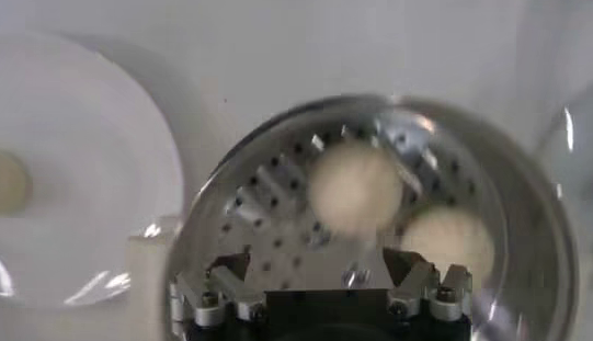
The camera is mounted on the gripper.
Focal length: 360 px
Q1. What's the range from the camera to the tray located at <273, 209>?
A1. Approx. 12.0 inches

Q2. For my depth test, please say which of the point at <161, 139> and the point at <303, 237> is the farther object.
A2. The point at <161, 139>

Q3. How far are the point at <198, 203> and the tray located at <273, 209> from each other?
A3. Approx. 3.4 inches

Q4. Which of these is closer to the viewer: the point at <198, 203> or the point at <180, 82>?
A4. The point at <198, 203>

